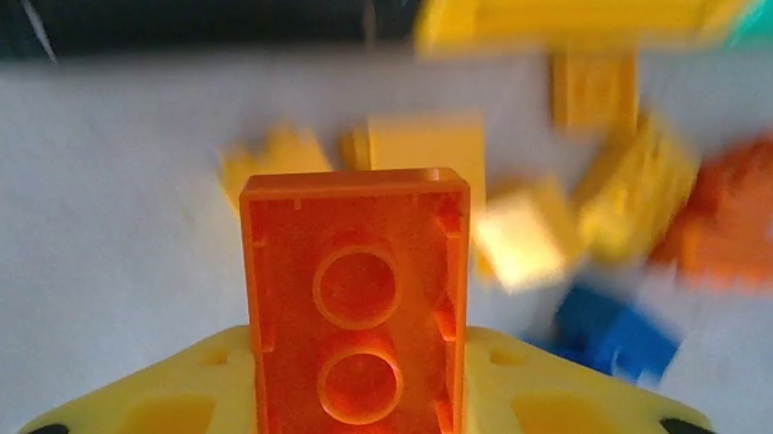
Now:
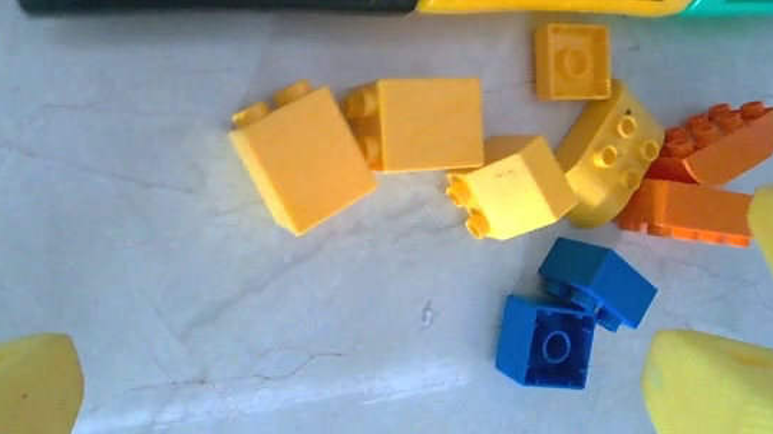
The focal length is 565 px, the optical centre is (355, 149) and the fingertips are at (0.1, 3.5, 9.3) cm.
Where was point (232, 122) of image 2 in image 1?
[223, 165]
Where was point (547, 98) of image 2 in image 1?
[563, 132]
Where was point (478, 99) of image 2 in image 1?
[481, 141]
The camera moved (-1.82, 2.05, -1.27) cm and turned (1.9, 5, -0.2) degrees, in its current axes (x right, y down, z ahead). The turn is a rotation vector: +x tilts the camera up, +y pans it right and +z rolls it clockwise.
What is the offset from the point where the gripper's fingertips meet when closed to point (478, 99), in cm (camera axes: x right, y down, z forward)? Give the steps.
In image 1: (481, 141)
Lens distortion: small
With the camera's turn undone = (481, 141) rotated by (-1.9, -5, 0.2) degrees = (430, 160)
Parallax in y = 160 - 99 = 61 px
Pixels from centre = 160 - 149 = 11 px
Depth = (focal length * move down - pixels from centre * move ahead) / parallax = (565 * 2.05 - 11 * (-1.27)) / 61 = (1158.25 - (-13.97)) / 61 = 1172.22 / 61 = 19.2 cm
Right of the camera = (x - centre x) * depth / focal length = (478 - 355) * 19.2 / 565 = 4.2 cm
Down from the camera = (y - centre y) * depth / focal length = (99 - 149) * 19.2 / 565 = -1.7 cm
From the fingertips = (right, down, depth) - fingertips = (4.2, -1.7, 19.2) - (0.1, 3.5, 9.3) = (4.1, -5.2, 9.9) cm
Between the fingers? no
